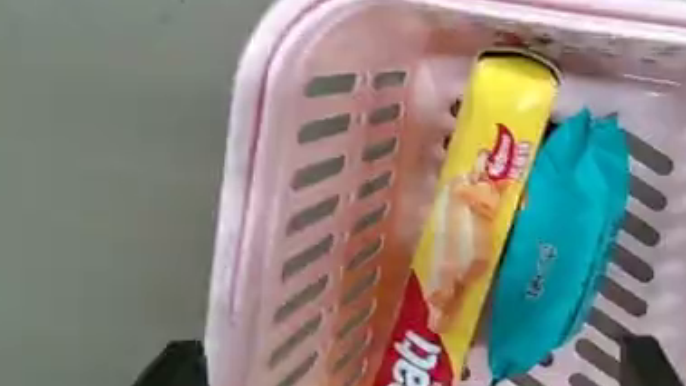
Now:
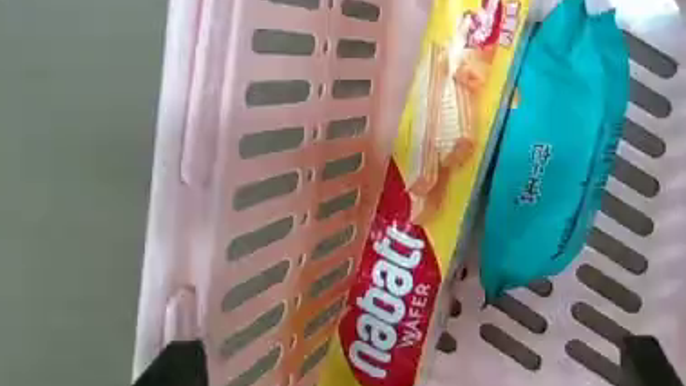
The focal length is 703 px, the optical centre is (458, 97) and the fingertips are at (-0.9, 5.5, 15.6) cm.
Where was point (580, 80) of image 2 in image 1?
[583, 194]
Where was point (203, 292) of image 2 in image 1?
out of view
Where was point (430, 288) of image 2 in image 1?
out of view
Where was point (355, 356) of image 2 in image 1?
out of view
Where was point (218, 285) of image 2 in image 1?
out of view
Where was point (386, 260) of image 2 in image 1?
[406, 360]
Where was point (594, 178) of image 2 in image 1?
[593, 277]
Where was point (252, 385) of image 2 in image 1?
out of view
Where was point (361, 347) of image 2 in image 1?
out of view
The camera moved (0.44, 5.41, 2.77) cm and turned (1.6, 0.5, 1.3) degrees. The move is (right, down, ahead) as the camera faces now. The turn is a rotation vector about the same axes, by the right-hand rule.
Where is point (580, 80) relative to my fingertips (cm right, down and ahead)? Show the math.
Same point in image 1: (583, 194)
Lens distortion: small
With the camera's turn undone = (583, 194) rotated by (-1.6, -0.5, -1.3) degrees = (580, 211)
Disparity in y = 211 - 80 = 131 px
Pixels from centre = 211 - 97 = 114 px
Depth = (focal length × move down - pixels from centre × move ahead) / disparity = (703 × 5.41 - 114 × 2.77) / 131 = (3803.23 - 315.78) / 131 = 3487.45 / 131 = 26.6 cm
Right of the camera = (x - centre x) × depth / focal length = (580 - 458) × 26.6 / 703 = 4.6 cm
Down from the camera = (y - centre y) × depth / focal length = (80 - 97) × 26.6 / 703 = -0.6 cm
Offset = (right, down, depth) - fingertips = (4.6, -0.6, 26.6) - (-0.9, 5.5, 15.6) = (5.5, -6.1, 11.0) cm
Between the fingers? no
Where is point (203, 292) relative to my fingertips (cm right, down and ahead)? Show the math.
Same point in image 1: out of view, so can't triangulate
Estimated depth ≈ 20.9 cm
Right of the camera = (x - centre x) × depth / focal length = (203 - 458) × 20.9 / 703 = -7.6 cm
Down from the camera = (y - centre y) × depth / focal length = (292 - 97) × 20.9 / 703 = 5.8 cm
Offset = (right, down, depth) - fingertips = (-7.6, 5.8, 20.9) - (-0.9, 5.5, 15.6) = (-6.7, 0.3, 5.3) cm
Between the fingers? no
